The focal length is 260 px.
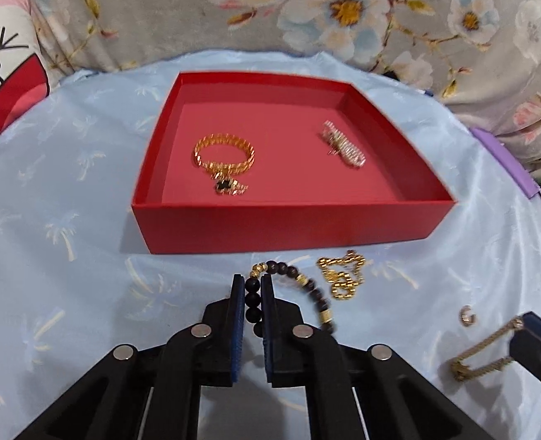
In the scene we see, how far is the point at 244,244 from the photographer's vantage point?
0.165m

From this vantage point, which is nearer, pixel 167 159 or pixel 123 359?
pixel 123 359

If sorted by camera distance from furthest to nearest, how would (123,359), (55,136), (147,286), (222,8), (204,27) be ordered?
(204,27) → (222,8) → (55,136) → (147,286) → (123,359)

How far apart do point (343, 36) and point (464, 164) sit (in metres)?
0.330

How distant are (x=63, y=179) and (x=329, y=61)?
46.6 centimetres

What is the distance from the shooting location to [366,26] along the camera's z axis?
0.370m

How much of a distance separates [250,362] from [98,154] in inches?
9.76

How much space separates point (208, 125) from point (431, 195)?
248 mm

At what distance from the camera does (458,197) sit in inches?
10.41

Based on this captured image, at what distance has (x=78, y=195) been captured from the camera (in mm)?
182

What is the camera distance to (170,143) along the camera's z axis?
22.8 centimetres

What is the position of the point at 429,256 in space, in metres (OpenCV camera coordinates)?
(0.144, 0.033, 0.196)

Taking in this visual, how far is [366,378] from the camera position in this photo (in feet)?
0.210

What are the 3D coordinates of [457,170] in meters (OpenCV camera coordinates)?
(0.297, -0.076, 0.319)

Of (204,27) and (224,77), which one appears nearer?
(224,77)

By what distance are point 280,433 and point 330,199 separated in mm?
185

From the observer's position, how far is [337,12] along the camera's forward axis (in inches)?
13.65

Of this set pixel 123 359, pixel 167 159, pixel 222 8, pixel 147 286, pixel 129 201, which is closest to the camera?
pixel 123 359

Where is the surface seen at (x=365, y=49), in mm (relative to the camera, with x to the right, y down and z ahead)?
(206, -353, 420)

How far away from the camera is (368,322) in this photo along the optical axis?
0.152 m

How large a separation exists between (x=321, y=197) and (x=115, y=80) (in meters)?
0.380

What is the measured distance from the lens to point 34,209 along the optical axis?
0.530 feet

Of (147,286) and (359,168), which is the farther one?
(359,168)
